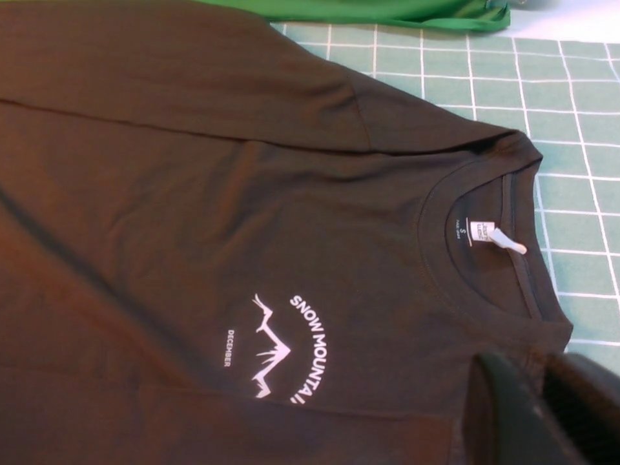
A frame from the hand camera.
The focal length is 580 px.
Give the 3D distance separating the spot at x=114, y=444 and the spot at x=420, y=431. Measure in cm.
Approx. 20.7 centimetres.
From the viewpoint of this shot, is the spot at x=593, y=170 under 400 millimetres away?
No.
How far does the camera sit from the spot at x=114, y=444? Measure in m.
Approx. 0.395 metres.
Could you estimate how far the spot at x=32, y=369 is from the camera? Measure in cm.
Approx. 42.3 centimetres.
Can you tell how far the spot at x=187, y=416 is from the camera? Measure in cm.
Approx. 40.4 centimetres.
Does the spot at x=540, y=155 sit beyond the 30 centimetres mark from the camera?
Yes.
